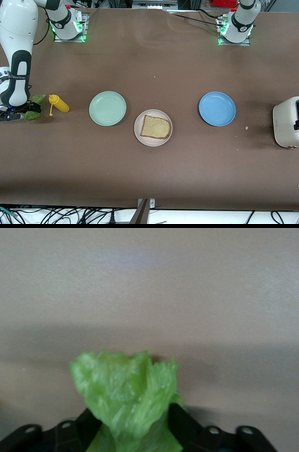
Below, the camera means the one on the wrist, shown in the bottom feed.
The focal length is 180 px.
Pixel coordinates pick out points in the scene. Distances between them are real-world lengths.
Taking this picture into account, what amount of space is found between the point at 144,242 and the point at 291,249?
9.9cm

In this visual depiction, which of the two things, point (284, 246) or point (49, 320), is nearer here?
point (284, 246)

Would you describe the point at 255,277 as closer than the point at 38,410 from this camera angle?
Yes

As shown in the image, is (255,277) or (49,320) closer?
(255,277)

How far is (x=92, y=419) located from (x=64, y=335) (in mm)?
69

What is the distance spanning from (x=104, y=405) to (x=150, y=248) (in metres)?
0.111

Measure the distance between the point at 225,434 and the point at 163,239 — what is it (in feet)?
0.436

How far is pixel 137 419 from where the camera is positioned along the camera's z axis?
10.4 cm

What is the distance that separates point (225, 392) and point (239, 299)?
0.227ft

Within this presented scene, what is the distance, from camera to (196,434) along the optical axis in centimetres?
10.3

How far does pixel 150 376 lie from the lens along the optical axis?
0.370ft

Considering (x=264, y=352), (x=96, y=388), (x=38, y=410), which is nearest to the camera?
(x=96, y=388)

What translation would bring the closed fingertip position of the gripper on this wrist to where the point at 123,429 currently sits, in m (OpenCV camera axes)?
(-0.005, -0.008, -0.060)

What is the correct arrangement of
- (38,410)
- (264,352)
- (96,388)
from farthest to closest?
1. (38,410)
2. (264,352)
3. (96,388)

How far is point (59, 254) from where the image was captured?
5.46 inches

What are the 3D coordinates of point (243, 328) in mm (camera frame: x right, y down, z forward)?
(66, -9, 129)

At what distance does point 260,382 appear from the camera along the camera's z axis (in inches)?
5.21

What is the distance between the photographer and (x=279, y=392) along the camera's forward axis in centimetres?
13.2

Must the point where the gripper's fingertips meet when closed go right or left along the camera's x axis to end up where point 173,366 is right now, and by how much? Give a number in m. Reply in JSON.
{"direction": "right", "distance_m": 0.026}

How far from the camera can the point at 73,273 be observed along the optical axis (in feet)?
0.457

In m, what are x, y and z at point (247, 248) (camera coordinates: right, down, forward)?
(0.066, -0.063, 0.122)

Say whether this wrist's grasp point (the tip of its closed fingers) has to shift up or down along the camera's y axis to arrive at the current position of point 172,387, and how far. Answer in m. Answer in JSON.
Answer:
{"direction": "up", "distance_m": 0.030}

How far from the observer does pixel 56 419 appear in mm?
158

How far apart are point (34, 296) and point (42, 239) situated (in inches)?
1.75

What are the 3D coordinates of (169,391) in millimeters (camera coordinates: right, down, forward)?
(12, 32, 114)

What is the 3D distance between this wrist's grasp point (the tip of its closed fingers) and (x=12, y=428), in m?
0.118

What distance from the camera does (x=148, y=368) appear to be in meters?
0.115
